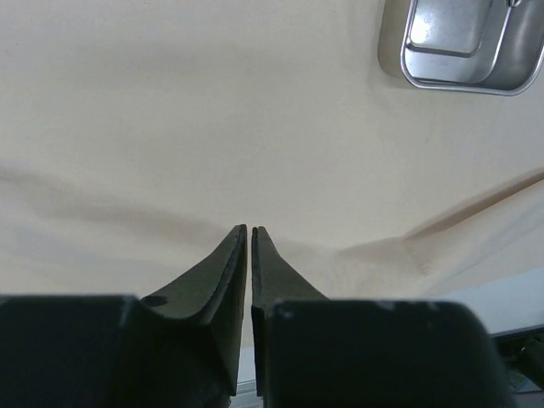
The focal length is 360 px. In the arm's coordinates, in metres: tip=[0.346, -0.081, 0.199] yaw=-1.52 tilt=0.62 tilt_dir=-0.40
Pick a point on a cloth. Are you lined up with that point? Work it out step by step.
Cloth: pixel (160, 107)
Spot straight below the gripper: (198, 145)
Error right in the image: about -0.030 m
Error up in the image: about 0.033 m
Image right, in the arm's axes = (cos(yaw), sin(yaw)) = (cos(-1.52), sin(-1.52)) = (0.051, -0.999)
Image up, in the arm's axes = (-sin(yaw), cos(yaw)) = (0.999, 0.051)
Move = error right * image right + error up * image up = -0.030 * (0.051, -0.999) + 0.033 * (0.999, 0.051) = (0.031, 0.032) m
Target = tip + move = (0.346, -0.081) + (0.031, 0.032) = (0.377, -0.049) m
Distance to move = sqrt(0.031^2 + 0.032^2) = 0.045 m
Lined up (within 0.02 m)? 0.045 >= 0.02, so no
